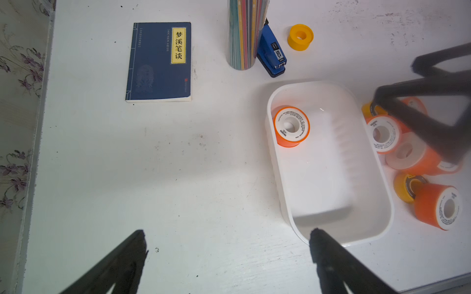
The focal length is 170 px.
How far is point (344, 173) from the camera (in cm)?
31.4
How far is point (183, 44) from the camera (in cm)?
36.7
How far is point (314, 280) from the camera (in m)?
0.271
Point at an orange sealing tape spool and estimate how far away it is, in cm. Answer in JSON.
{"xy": [290, 119], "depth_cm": 31.6}
